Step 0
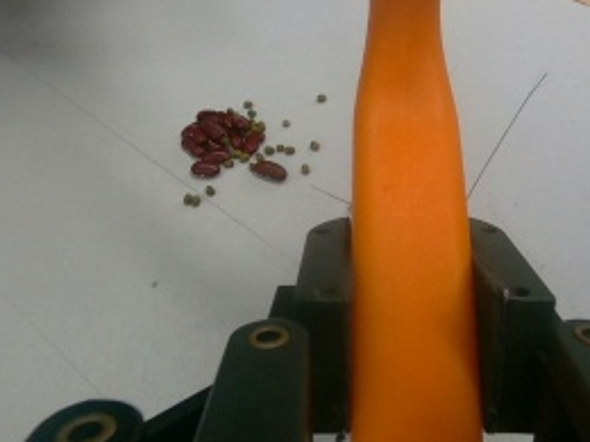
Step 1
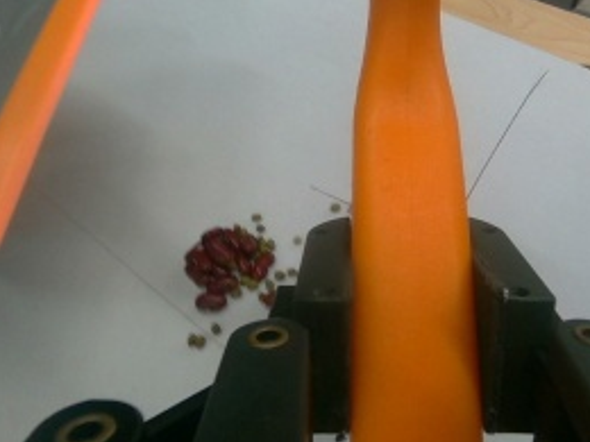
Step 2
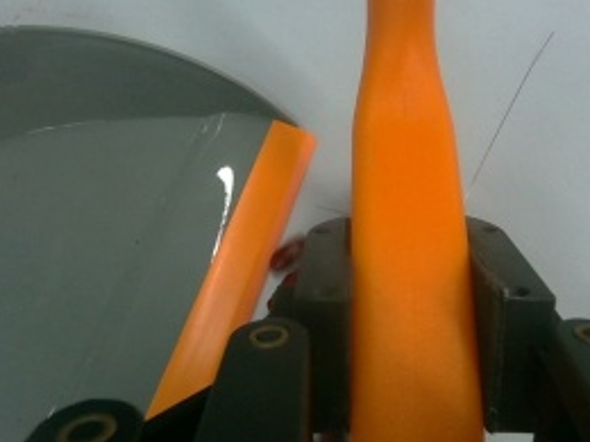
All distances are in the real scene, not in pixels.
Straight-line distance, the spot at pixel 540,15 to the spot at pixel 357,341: 18.7 cm.
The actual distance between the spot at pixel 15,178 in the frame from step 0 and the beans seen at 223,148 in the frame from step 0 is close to 10.5 cm.
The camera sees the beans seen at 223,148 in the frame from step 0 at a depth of 26.9 cm.
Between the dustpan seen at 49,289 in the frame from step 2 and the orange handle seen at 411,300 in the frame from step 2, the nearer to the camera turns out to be the orange handle.
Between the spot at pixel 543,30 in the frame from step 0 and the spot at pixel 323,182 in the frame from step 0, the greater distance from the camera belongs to the spot at pixel 543,30 in the frame from step 0.
